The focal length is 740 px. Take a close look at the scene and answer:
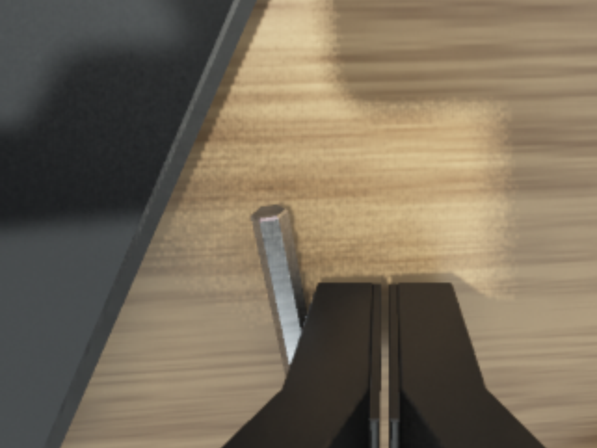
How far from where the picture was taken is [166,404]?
0.347 feet

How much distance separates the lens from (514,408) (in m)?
0.108

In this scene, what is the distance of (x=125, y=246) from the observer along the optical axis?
0.279 ft

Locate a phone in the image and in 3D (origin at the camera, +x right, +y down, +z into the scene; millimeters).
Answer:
[0,129], at (-29, -9, 79)

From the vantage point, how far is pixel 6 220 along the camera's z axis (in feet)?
0.274
